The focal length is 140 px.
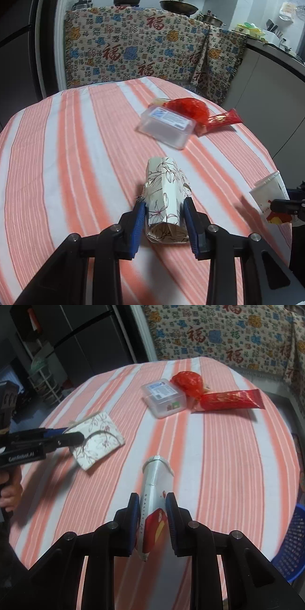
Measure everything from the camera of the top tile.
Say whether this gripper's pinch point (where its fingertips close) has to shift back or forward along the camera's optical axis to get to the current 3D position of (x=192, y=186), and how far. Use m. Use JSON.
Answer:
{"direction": "forward", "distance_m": 0.066}

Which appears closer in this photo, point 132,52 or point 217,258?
point 217,258

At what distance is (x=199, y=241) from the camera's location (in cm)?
6.1

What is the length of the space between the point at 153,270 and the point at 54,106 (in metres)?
0.384

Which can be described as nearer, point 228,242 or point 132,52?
point 228,242

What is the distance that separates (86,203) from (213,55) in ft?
3.717

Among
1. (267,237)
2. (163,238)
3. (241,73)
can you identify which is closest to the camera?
(163,238)

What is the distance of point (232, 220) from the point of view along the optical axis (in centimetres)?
16.2

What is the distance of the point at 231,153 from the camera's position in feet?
0.827

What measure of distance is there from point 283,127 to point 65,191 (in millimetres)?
911

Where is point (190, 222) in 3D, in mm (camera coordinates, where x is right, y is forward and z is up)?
(23, 80, -43)

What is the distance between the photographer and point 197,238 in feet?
0.207

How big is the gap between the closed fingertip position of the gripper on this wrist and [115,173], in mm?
90

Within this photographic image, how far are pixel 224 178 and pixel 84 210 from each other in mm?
209

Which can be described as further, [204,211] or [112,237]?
[204,211]

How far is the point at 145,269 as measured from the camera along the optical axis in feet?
0.378

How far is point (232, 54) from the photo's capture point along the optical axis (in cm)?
68.3

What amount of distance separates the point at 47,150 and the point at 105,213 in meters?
0.156

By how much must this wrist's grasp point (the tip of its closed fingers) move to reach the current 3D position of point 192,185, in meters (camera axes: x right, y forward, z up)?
(0.046, 0.067, -0.003)

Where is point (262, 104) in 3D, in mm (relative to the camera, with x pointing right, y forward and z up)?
(633, 626, 297)

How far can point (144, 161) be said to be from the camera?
213 millimetres

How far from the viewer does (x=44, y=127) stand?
0.769 feet

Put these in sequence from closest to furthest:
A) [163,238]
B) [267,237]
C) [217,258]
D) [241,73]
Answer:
1. [217,258]
2. [163,238]
3. [267,237]
4. [241,73]

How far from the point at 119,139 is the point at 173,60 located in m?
0.952

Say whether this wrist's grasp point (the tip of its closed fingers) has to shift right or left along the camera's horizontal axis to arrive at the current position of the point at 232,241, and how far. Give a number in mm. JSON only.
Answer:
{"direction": "right", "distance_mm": 30}

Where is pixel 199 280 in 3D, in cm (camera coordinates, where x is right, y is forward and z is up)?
(5.0, 10.7, -14.5)

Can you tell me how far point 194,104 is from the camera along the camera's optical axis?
248 millimetres
